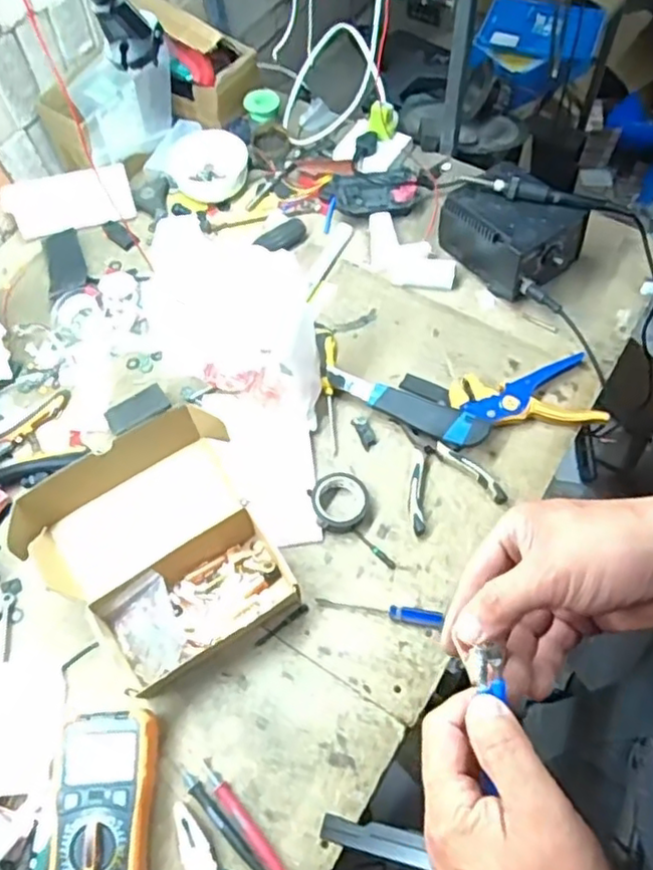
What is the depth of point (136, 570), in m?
0.59
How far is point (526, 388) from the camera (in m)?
0.75
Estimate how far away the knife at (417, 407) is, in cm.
76.1
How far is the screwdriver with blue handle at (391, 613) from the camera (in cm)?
67.1
